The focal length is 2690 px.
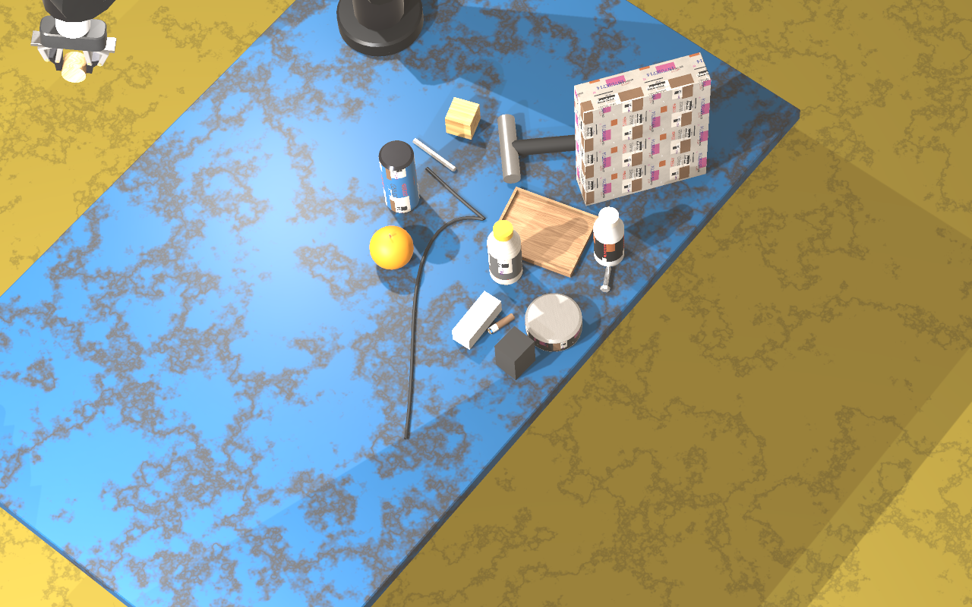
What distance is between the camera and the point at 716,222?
198.41 inches

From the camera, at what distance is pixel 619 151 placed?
13.178ft

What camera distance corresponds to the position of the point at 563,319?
13.118 feet

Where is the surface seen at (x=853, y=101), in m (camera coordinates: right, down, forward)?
(0.703, -0.387, 5.154)

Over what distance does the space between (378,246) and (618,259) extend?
1.190 feet

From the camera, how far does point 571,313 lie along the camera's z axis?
4002 mm

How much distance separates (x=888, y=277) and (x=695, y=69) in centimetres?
117.0

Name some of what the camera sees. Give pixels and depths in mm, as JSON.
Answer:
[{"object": "battery", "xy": [500, 323], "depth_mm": 4027}, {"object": "bottle", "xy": [608, 237], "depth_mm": 4005}]

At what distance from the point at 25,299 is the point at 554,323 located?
80.9cm

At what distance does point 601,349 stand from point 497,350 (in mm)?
985

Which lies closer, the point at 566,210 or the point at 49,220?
the point at 566,210

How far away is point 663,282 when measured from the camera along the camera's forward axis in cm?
498.3

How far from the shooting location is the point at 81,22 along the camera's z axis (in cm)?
372.9

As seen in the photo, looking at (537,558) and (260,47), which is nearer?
(260,47)

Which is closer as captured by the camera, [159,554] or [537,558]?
[159,554]

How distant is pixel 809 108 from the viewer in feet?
16.897

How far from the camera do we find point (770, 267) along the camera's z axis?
16.368ft

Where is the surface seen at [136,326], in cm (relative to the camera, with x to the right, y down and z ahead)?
(-52.8, 3.5, 406.4)
